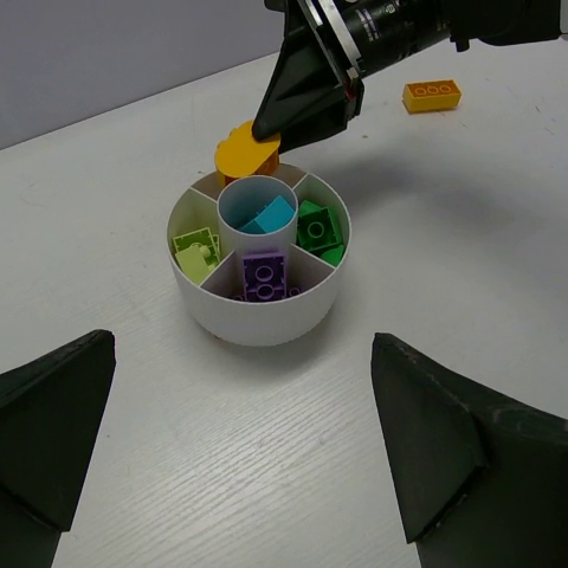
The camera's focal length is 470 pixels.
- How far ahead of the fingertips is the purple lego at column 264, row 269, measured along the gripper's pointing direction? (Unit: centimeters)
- 15.0cm
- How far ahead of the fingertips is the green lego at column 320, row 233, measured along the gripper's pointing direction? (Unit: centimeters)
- 20.4cm
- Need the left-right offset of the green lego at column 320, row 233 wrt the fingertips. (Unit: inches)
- Right 2.2in
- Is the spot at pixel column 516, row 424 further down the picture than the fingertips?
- Yes
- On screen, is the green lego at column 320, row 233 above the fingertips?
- Yes
